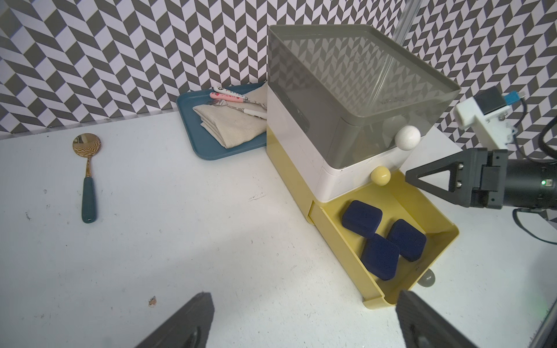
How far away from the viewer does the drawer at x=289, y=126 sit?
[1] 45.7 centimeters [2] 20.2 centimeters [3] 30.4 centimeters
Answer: 3
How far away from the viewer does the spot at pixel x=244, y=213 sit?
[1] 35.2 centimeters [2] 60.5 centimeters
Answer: 1
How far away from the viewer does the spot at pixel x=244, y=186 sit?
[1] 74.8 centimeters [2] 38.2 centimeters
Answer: 2
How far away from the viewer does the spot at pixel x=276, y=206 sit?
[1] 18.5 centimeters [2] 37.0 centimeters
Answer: 2
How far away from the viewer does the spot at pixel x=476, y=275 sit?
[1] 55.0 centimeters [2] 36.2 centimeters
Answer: 2
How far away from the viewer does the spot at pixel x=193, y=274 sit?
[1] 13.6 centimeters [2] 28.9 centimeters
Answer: 2
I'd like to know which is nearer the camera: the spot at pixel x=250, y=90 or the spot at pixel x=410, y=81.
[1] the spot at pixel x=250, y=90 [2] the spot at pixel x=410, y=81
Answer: 2
